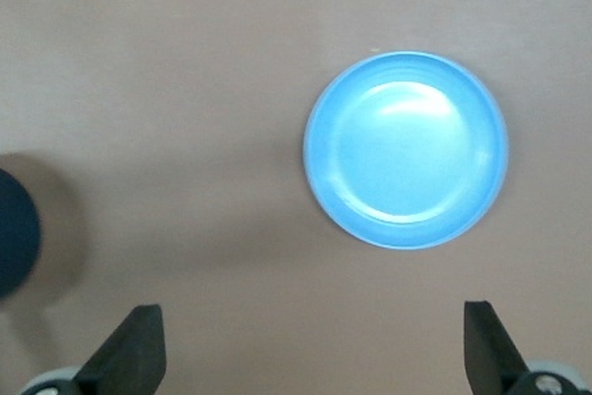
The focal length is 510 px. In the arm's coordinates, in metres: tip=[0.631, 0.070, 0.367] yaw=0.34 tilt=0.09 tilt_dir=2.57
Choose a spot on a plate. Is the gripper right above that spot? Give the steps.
Plate: at (407, 140)
Going straight down, the gripper lands at: (354, 168)
Offset right in the picture ≈ 0.055 m
Offset up in the picture ≈ 0.028 m
Picture right, in the arm's axes = (cos(yaw), sin(yaw)) = (cos(0.34), sin(0.34)) = (0.943, 0.333)
Picture up, in the arm's axes = (-sin(yaw), cos(yaw)) = (-0.333, 0.943)
Move = offset right × picture right + offset up × picture up = 0.055 × (0.943, 0.333) + 0.028 × (-0.333, 0.943) = (0.043, 0.045) m
New position = tip + move = (0.631, 0.070) + (0.043, 0.045) = (0.674, 0.115) m
Length of the move = √(0.043² + 0.045²) = 0.062 m
Lined up (within 0.02 m)? 0.062 ≥ 0.02, so no
